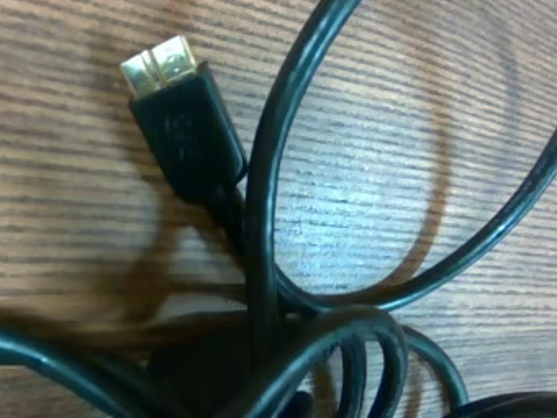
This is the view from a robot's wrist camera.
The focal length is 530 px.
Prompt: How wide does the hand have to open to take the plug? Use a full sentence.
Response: A gripper closing on the plug needs an opening of about 1.5 cm.

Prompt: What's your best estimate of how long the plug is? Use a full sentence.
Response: The real-world length of the plug comes to approximately 2.7 cm.

